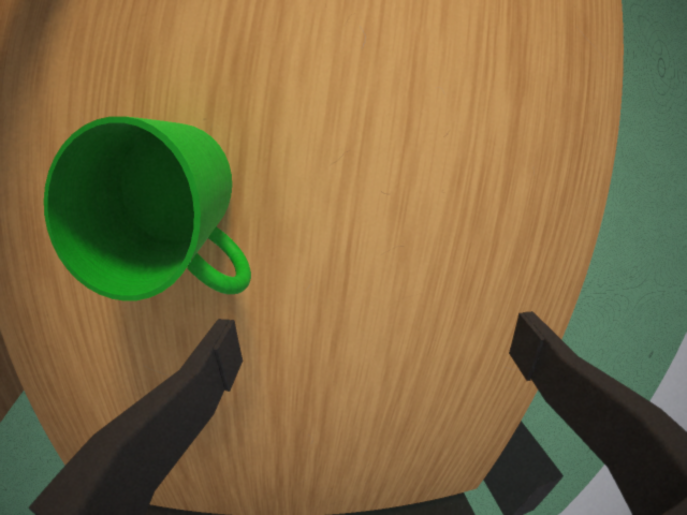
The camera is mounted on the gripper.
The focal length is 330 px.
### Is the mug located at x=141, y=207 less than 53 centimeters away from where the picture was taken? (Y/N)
Y

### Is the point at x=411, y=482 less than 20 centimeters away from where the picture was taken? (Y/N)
N

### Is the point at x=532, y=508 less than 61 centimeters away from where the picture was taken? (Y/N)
N

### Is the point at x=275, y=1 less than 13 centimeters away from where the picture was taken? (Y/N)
N

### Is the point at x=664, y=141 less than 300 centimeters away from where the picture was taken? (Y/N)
Y

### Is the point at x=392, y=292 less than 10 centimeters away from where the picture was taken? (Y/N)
N

